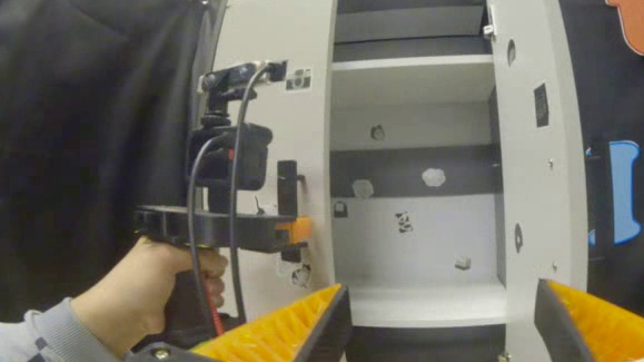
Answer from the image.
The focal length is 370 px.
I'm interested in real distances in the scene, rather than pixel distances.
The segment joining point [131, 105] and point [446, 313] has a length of one thousand one hundred twenty-nine millimetres.
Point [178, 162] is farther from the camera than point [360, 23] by three hundred nineteen millimetres.
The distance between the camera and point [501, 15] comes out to four hundred eight millimetres.
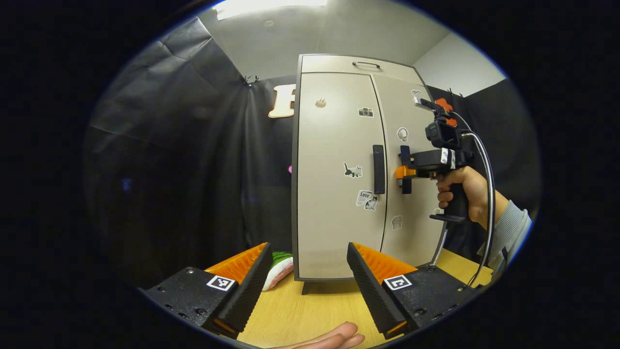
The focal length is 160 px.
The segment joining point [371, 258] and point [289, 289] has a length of five hundred twenty-eight millimetres.
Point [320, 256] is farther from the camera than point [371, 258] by two hundred ninety-five millimetres.
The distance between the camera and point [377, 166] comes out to three hundred sixty-one millimetres.
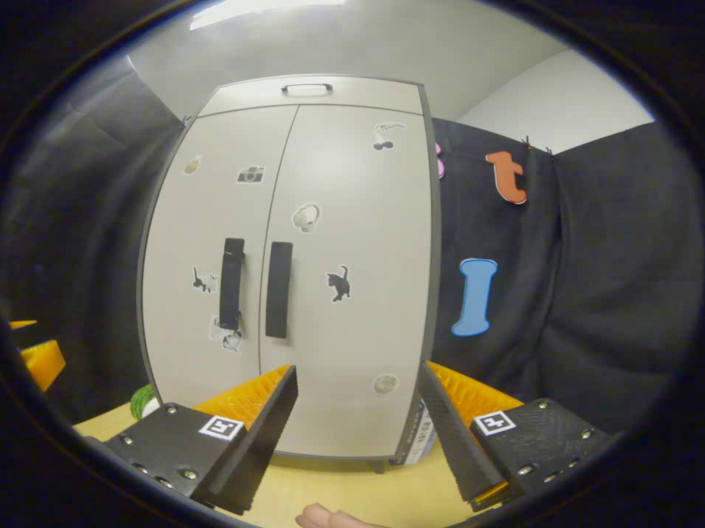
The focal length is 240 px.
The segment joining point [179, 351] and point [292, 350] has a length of two hundred thirty-five millimetres.
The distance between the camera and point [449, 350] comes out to seven hundred ninety-eight millimetres.
